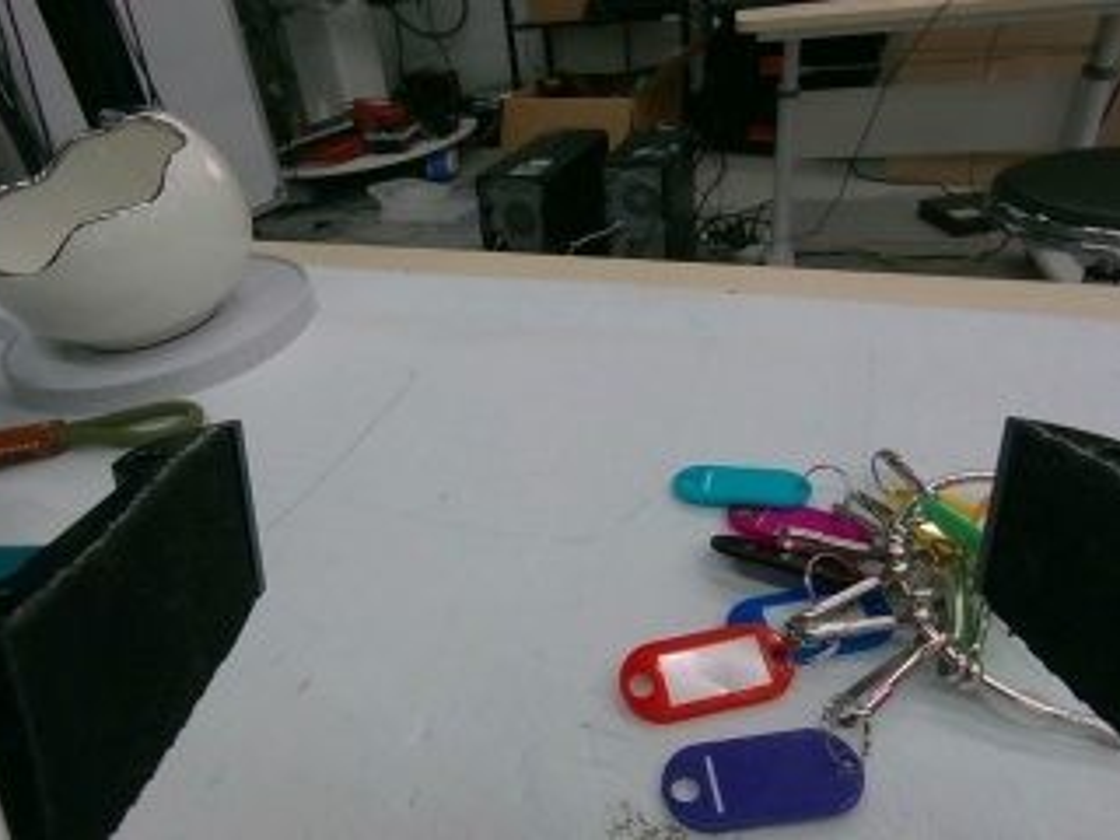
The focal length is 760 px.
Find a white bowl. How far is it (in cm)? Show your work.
Position in the image: (110, 239)
Edges: (13, 313), (229, 169)
Span in pixels = sqrt((229 - 13)^2 + (313 - 169)^2) = 260 px
Physical span ≈ 12.4 cm
Distance from the camera = focal length * physical span / span in pixels = 760 * 12.4 / 260 = 36.2 cm
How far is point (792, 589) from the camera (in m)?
0.227
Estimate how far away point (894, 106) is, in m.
1.573
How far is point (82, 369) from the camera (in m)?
0.385
